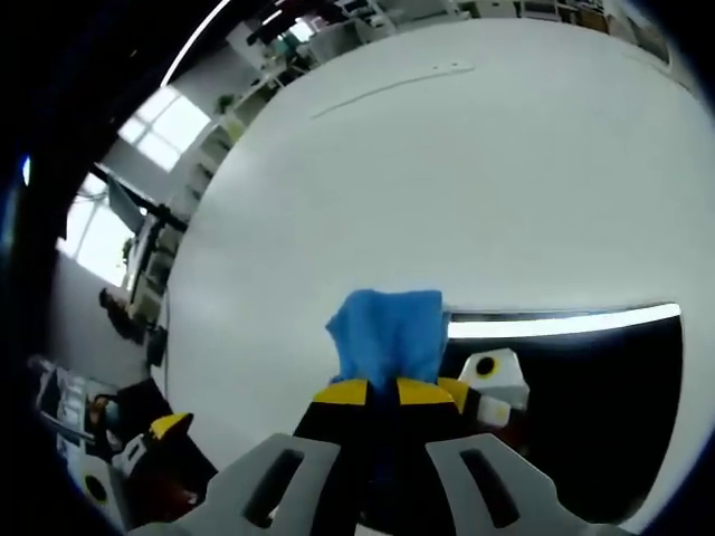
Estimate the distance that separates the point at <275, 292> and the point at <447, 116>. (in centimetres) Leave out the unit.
25.9
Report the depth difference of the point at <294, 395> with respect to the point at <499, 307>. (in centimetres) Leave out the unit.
4.1
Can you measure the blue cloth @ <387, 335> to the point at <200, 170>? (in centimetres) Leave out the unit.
493.9
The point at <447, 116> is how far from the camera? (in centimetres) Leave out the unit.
20.6
